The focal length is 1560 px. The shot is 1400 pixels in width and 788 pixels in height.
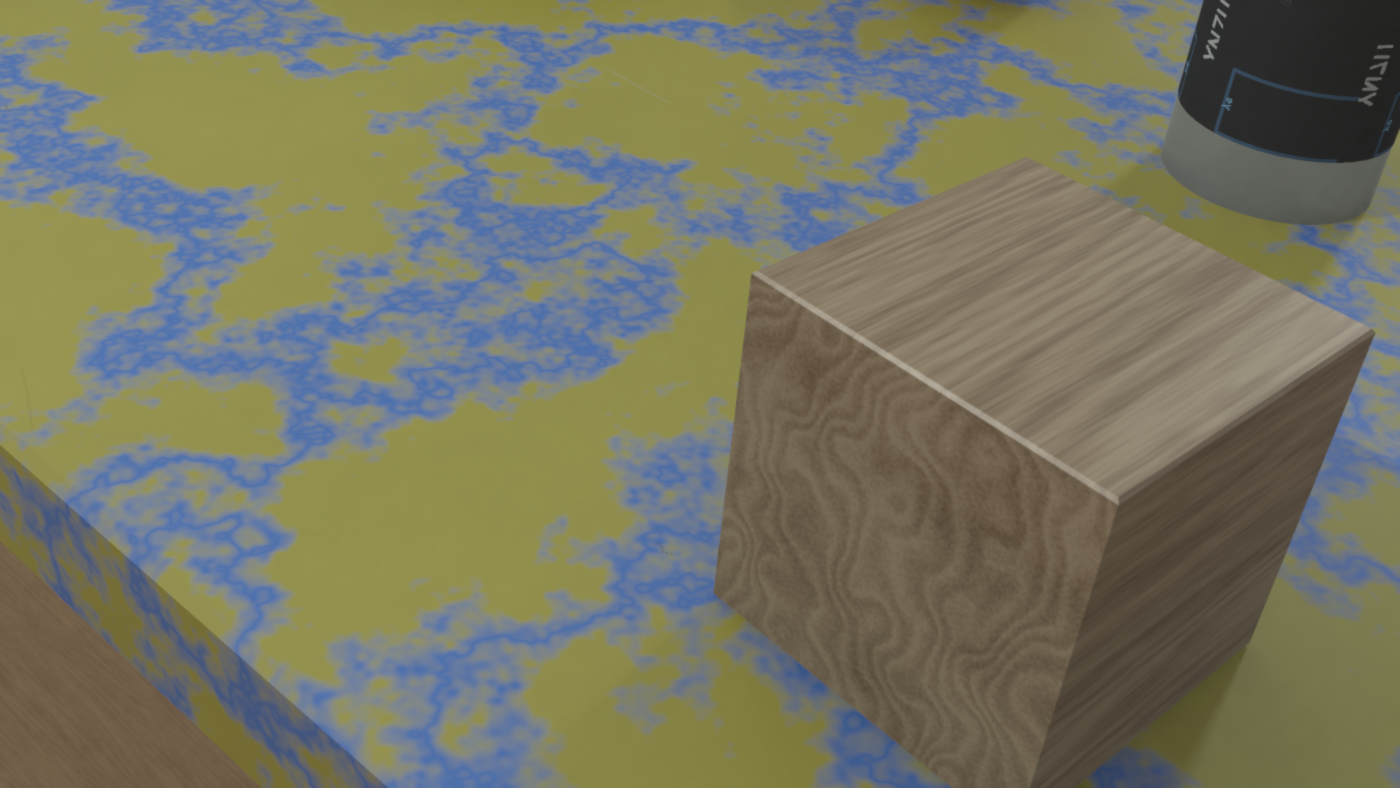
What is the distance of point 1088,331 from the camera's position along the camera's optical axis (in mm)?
190

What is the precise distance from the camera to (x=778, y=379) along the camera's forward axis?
0.652ft

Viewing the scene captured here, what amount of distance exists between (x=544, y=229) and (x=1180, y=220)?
0.136 m

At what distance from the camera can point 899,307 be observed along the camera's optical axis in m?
0.191

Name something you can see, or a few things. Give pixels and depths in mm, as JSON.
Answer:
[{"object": "cube", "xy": [1021, 468], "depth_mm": 172}]

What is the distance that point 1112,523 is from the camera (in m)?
0.165

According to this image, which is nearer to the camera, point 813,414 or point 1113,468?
point 1113,468

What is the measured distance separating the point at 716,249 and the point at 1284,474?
13.5 centimetres

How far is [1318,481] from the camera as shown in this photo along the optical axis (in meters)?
0.262

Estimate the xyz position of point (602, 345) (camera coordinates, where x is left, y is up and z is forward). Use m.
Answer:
(0.017, 0.009, 0.277)

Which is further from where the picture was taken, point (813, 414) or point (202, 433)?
point (202, 433)

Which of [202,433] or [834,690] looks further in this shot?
[202,433]

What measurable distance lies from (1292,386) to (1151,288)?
23 millimetres

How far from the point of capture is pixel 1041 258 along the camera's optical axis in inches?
8.00

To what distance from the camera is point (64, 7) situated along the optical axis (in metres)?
0.374

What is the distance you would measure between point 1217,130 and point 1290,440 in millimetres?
158

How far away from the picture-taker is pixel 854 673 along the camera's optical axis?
20.9 cm

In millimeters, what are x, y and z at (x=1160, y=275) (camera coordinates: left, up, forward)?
(-60, 15, 202)
